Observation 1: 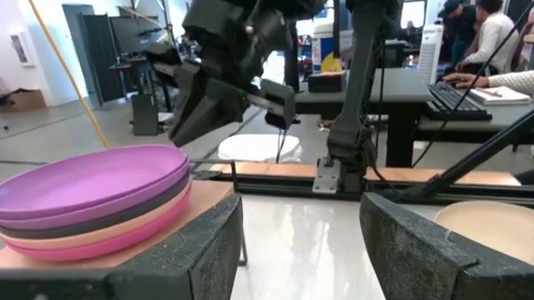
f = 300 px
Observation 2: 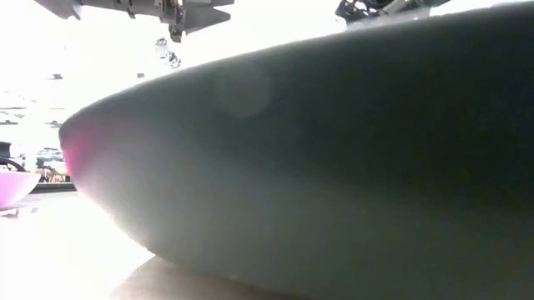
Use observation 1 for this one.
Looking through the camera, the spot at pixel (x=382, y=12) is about 53.5 centimeters away.
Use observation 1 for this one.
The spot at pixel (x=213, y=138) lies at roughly 352.5 centimeters from the camera.
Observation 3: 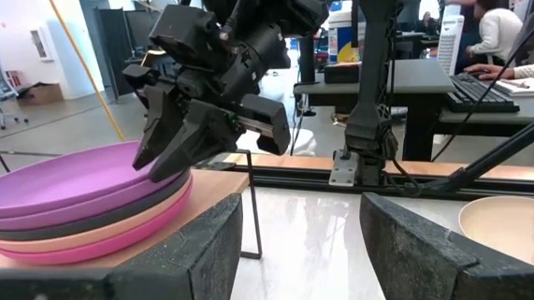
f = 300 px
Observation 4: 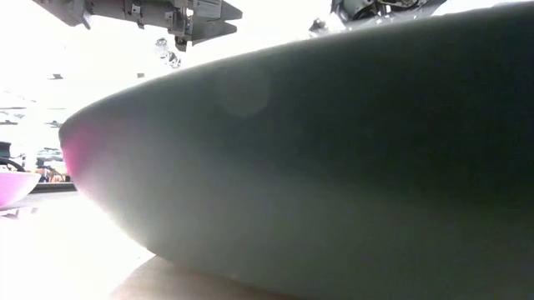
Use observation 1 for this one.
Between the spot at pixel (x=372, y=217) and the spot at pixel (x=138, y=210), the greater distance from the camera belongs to the spot at pixel (x=138, y=210).
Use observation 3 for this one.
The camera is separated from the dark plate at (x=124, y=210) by 26.1 centimeters.
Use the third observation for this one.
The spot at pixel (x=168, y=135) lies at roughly 29.2 centimeters from the camera.
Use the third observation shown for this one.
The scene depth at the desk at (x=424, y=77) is 92.3 centimeters.
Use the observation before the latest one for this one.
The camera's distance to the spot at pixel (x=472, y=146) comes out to 85.1 centimeters.
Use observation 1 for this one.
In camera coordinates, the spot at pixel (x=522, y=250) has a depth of 44.1 centimeters.
